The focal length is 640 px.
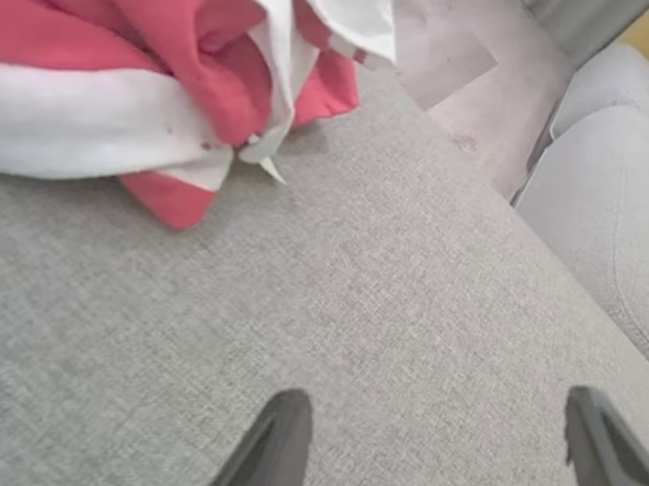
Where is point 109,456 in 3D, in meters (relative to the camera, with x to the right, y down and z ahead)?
(-0.046, 0.046, 0.142)

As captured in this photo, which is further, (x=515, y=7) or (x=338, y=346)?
(x=515, y=7)

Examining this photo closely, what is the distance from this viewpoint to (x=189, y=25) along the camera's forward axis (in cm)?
16.9

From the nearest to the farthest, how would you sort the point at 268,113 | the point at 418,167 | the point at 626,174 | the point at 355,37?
the point at 268,113
the point at 355,37
the point at 418,167
the point at 626,174

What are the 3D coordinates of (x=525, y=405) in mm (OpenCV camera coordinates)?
(80, 64, 243)

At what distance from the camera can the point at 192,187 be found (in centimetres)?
18.6

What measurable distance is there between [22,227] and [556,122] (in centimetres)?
179.7

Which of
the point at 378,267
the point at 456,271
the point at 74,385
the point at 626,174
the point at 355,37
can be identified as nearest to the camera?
the point at 74,385

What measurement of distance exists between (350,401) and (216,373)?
0.043 metres

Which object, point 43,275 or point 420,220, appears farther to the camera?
point 420,220

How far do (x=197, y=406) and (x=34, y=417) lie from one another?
36mm

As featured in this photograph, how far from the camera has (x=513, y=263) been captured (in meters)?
0.331

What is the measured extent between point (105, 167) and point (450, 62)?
1823mm

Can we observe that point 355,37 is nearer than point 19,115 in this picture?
No

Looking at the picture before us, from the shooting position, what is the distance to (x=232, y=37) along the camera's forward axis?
0.613ft

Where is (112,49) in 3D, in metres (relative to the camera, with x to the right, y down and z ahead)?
(-0.050, -0.045, 0.174)

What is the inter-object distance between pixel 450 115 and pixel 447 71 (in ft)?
0.846

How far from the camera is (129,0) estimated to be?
0.567 ft

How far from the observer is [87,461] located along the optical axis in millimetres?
139

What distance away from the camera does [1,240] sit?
0.161m

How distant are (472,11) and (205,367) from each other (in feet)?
8.300

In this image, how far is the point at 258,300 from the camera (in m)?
0.195

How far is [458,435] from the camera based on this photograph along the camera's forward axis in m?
0.208
